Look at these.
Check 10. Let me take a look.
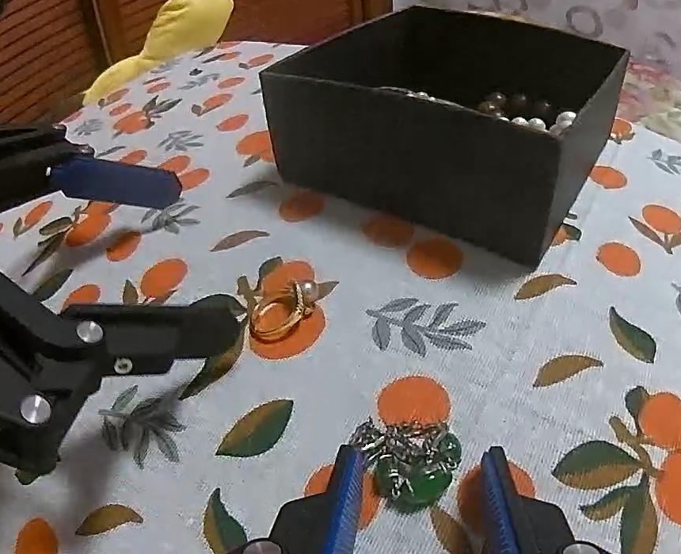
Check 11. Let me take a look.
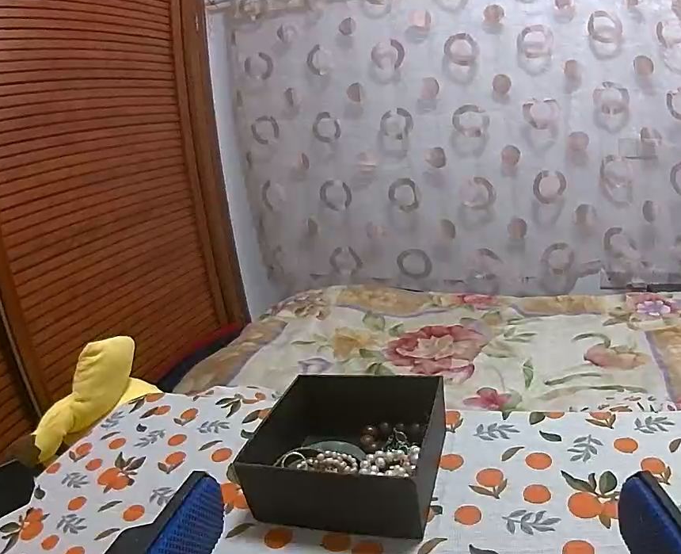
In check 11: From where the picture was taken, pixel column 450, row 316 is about 1.39 metres away.
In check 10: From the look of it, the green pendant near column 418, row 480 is 0.12 metres from the camera.
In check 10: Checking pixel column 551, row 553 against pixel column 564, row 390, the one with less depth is pixel column 551, row 553.
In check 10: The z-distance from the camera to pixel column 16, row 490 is 0.13 metres.
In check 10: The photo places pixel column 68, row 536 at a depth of 0.12 metres.
